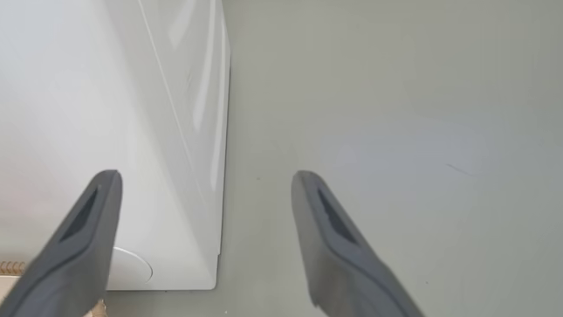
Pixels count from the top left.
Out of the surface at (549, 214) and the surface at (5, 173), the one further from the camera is the surface at (549, 214).
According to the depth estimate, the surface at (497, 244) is 450 mm from the camera.
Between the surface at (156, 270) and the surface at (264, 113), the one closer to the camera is the surface at (156, 270).
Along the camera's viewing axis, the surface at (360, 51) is 642 mm out.
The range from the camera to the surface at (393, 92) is 589 mm.
